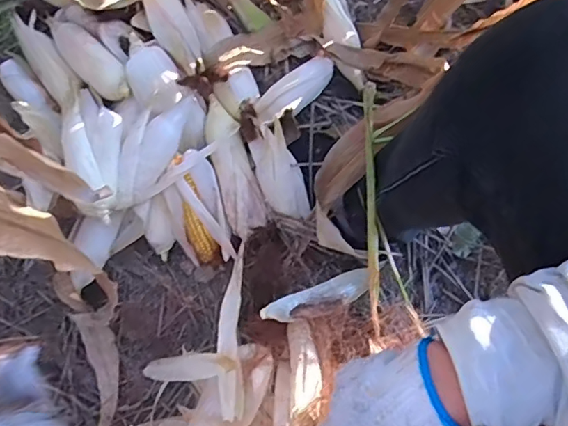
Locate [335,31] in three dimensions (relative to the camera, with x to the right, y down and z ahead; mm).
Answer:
(83, -295, 824)

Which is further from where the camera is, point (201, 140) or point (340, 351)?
point (201, 140)

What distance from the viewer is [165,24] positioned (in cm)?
75.0

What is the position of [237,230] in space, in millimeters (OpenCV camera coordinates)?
(-67, 25, 732)

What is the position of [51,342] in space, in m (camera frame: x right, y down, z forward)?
(-0.354, 0.197, 0.770)

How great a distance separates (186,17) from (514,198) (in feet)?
1.96

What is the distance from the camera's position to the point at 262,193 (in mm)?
745

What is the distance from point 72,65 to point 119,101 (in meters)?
0.10

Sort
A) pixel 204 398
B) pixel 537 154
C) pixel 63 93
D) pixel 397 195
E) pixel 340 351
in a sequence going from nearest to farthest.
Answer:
pixel 537 154
pixel 397 195
pixel 340 351
pixel 204 398
pixel 63 93

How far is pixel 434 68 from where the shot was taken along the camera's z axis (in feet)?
2.17

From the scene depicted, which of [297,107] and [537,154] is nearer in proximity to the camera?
[537,154]

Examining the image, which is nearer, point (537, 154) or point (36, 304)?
point (537, 154)

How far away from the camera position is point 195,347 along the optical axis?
0.76m

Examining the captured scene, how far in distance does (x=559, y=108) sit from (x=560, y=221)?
7.6cm

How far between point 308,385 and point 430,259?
0.29m

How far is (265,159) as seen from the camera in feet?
2.41

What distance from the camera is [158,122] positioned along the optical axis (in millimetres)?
711

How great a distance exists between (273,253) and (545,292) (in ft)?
1.43

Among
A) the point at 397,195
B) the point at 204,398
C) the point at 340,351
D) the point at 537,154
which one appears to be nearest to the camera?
the point at 537,154

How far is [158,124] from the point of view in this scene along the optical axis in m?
0.71

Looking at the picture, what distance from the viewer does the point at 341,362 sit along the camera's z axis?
616 millimetres

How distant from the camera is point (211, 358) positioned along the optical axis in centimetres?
65.1

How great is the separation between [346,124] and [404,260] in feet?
0.76
